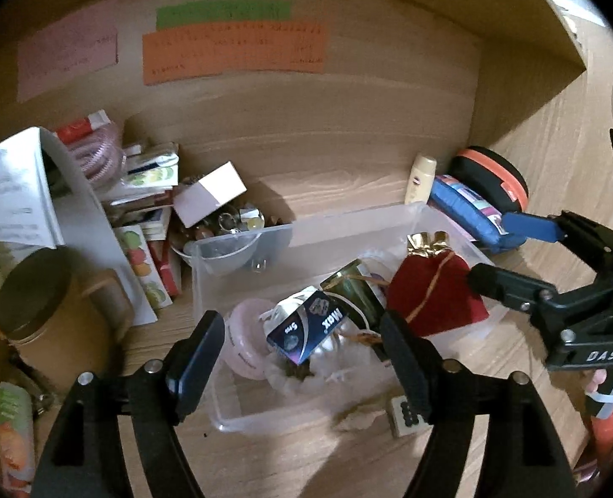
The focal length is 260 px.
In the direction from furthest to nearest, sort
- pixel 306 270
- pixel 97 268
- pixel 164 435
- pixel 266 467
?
pixel 306 270 > pixel 97 268 > pixel 266 467 > pixel 164 435

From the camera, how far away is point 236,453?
5.57 inches

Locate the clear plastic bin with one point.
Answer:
(244, 239)

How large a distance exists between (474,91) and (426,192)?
0.773 ft

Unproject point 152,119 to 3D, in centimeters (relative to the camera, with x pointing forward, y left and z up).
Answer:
(21.8, 16.7, 14.0)

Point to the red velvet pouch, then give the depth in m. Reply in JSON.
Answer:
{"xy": [430, 294], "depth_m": 0.169}

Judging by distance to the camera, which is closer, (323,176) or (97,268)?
(97,268)

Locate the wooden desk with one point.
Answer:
(303, 471)

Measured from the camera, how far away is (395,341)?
0.308ft

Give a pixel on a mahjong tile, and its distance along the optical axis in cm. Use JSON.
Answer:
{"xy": [404, 415], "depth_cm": 15.6}

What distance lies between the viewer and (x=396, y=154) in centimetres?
37.4

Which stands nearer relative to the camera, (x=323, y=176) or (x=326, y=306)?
(x=326, y=306)

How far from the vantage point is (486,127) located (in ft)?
1.15

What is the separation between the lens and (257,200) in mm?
331

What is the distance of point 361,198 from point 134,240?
32.7 cm

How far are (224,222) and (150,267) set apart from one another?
8.7cm

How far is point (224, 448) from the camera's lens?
0.470 feet

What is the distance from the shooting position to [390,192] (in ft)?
1.36

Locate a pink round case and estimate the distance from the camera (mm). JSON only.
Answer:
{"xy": [244, 341], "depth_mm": 159}

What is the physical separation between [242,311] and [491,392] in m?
0.16

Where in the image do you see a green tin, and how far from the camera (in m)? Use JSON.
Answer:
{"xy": [352, 288], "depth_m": 0.198}

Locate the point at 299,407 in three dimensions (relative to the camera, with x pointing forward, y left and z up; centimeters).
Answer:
(11.4, 0.3, -8.1)

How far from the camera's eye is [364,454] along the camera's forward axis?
0.14 m
